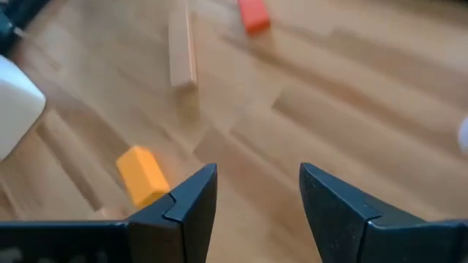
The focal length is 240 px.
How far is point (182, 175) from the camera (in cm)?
26.7
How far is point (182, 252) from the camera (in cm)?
5.9
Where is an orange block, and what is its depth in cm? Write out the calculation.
Position in the image: (142, 174)
Opposite edges: (125, 183), (158, 167)
Size in pixels = sqrt((158 - 125)^2 + (183 - 167)^2) = 37 px
Real size ≈ 3.8 cm
Depth = focal length * real size / size in pixels = 240 * 3.8 / 37 = 24.6 cm
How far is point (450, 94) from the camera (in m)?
0.21
